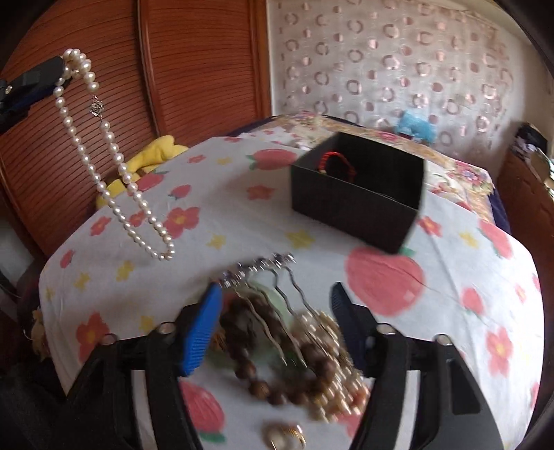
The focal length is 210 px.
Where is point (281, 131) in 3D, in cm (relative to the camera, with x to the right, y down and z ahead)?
(2.9, -53.7, 103.8)

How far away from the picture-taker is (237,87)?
0.979m

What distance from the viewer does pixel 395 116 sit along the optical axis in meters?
1.497

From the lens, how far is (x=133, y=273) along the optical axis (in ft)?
0.597

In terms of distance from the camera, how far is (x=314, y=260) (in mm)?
186

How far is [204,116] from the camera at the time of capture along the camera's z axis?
2.940 feet

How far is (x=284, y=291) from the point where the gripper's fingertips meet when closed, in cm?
3.8

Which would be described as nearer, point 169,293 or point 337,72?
point 169,293

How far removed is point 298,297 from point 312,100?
218.5cm

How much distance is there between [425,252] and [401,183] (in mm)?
103

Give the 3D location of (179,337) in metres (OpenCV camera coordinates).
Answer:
(-0.037, 0.040, 0.070)

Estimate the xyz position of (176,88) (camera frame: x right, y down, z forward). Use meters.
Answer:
(-0.430, -0.627, 0.687)

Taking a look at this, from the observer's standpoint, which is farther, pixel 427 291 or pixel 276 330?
pixel 427 291

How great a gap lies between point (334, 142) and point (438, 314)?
0.772 ft

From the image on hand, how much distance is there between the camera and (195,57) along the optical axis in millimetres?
669

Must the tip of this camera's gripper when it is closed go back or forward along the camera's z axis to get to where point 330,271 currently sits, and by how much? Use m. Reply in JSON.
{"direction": "forward", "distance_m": 0.047}

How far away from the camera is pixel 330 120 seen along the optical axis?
48.53 inches

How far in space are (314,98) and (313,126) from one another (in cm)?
95.5

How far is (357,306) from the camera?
9.1 centimetres

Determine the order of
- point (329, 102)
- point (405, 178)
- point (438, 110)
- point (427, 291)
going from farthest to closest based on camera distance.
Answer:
1. point (329, 102)
2. point (438, 110)
3. point (405, 178)
4. point (427, 291)

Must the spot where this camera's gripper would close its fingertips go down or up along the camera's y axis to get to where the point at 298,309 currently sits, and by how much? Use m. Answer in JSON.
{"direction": "down", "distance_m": 0.021}

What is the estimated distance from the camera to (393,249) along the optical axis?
0.585ft

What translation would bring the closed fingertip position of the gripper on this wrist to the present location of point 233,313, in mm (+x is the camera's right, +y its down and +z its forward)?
(-31, 19, 11)

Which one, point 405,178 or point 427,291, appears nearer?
point 427,291

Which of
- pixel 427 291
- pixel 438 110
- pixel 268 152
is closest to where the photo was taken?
pixel 427 291

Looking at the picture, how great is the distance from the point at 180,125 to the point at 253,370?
38.98 inches

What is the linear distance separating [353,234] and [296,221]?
60 millimetres
